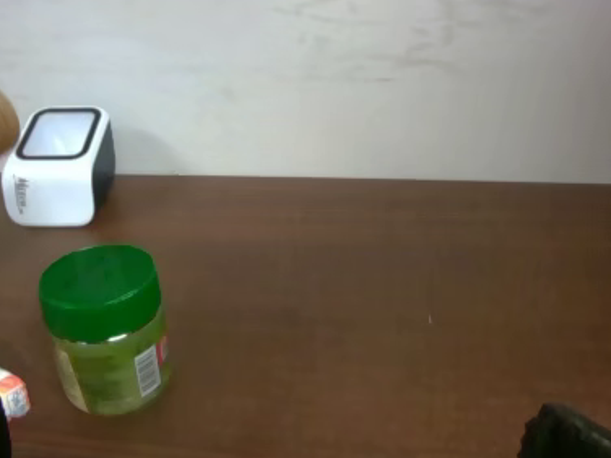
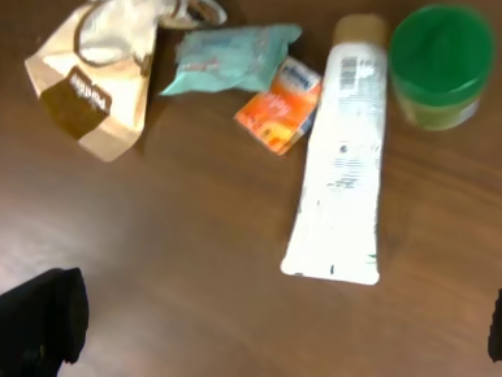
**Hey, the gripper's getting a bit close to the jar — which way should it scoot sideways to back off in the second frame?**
Left.

